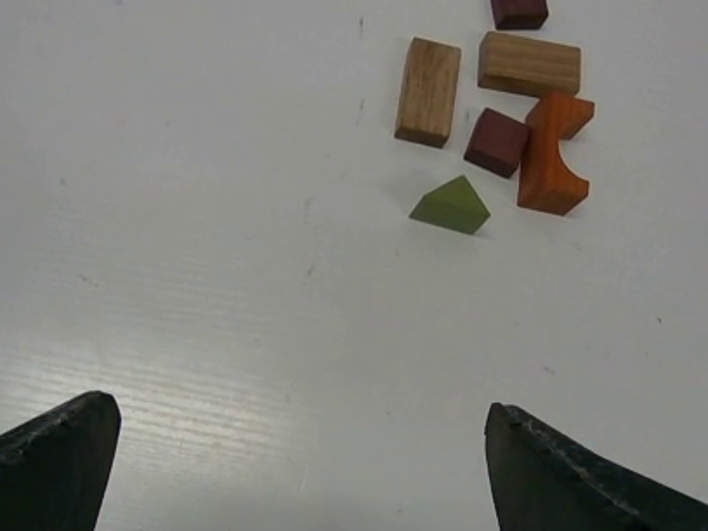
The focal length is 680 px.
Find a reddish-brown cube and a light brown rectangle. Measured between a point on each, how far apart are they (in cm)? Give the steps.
Reddish-brown cube: pixel (495, 148), depth ≈ 38.6 cm
Light brown rectangle: pixel (426, 104), depth ≈ 38.5 cm
Gap in the image plane ≈ 4.6 cm
Depth gap = 38.6 - 38.5 = 0.1 cm
Straight-line distance = √(gap in the image plane² + depth gap²) = √(4.6² + 0.1²) = 4.6 cm
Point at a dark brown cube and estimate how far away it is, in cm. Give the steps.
Location: (519, 6)
Edges: (491, 1), (545, 1)
Size in pixels = 545 - 491 = 54 px
Real size ≈ 3.3 cm
Depth = focal length × real size / size in pixels = 680 × 3.3 / 54 = 41.6 cm
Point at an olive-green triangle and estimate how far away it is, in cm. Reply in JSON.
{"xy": [453, 205], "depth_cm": 36.0}
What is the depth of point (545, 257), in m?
0.39
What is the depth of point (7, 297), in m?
0.35
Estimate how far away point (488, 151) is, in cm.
38.5
